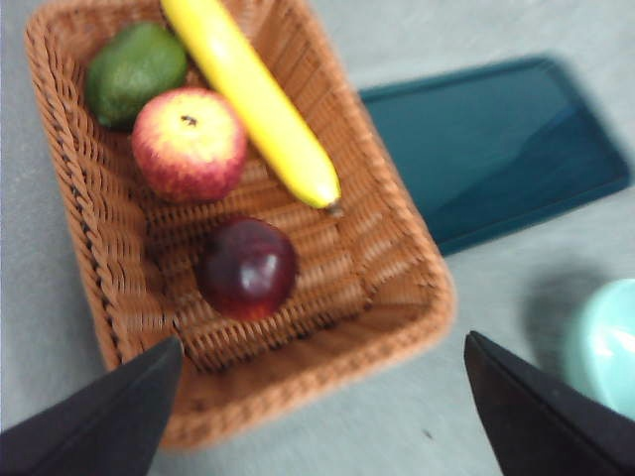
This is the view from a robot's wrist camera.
(1) If this photo were flipped top-to-bottom, on which side would the green fruit near <142, 63> appear, left or right?
Solution: left
(2) Which would survive longer if the image were gradually cropped from the left: the green fruit near <142, 63> or the dark maroon plum near <245, 270>?
Solution: the dark maroon plum
(3) If you slide a card upward over the picture from the bottom, which of the dark maroon plum near <245, 270> or the yellow banana near <232, 66> disappears sooner?
Solution: the dark maroon plum
